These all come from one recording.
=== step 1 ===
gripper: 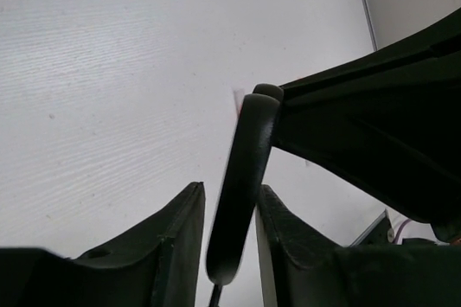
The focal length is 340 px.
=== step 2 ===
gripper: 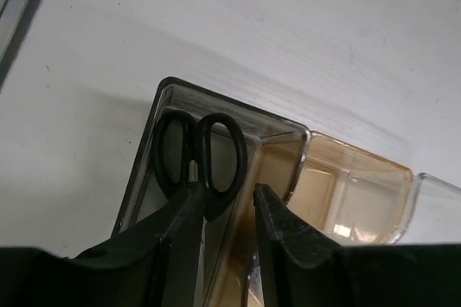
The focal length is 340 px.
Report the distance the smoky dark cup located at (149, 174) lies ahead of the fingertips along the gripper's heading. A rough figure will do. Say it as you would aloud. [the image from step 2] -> Four centimetres.
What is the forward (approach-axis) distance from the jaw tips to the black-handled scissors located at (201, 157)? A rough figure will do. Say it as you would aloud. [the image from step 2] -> Three centimetres.
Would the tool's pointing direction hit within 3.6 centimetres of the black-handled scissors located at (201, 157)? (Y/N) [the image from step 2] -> Y.
